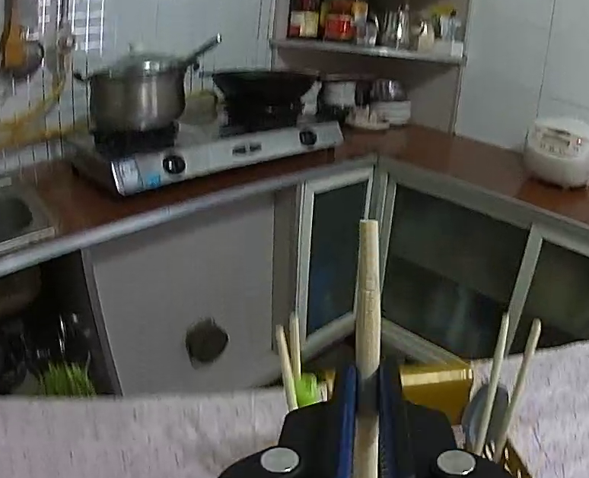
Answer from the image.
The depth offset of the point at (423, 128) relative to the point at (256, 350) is 0.43 m.
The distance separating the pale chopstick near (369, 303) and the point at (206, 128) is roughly 1.17 m.
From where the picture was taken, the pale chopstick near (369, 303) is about 0.13 m away.
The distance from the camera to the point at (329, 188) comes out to 1.31 m.
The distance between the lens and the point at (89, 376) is 1.08 m.
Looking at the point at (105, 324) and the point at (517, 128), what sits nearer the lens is the point at (105, 324).
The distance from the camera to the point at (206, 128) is 1.22 m.
